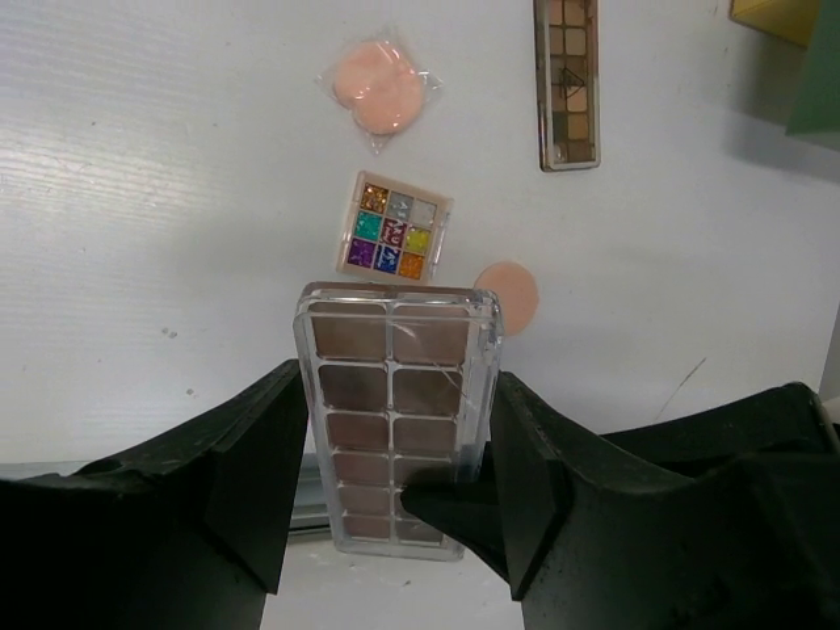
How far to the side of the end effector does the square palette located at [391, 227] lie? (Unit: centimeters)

1.6 centimeters to the left

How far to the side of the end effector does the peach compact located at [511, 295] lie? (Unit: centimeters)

7.7 centimeters to the right

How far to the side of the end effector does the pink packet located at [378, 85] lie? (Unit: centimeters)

2.3 centimeters to the left

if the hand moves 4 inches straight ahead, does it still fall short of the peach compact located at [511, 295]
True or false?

true

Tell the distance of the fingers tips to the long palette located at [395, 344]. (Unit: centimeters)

1.8 centimeters

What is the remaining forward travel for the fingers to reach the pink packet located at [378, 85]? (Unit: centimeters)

24.9 centimeters

